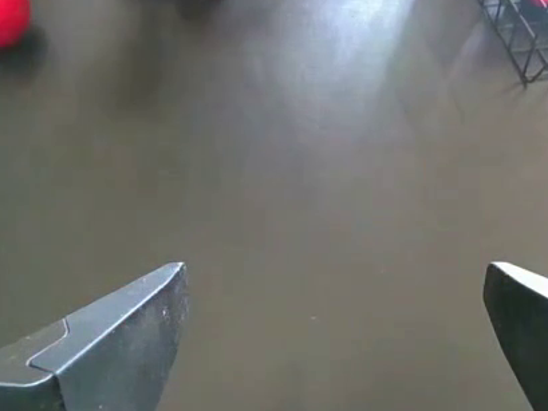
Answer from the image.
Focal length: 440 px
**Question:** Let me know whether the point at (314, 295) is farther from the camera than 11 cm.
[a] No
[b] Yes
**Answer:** b

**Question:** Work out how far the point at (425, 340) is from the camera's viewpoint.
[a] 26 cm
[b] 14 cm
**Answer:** a

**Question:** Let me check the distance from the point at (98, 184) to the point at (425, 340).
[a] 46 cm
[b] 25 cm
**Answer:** b

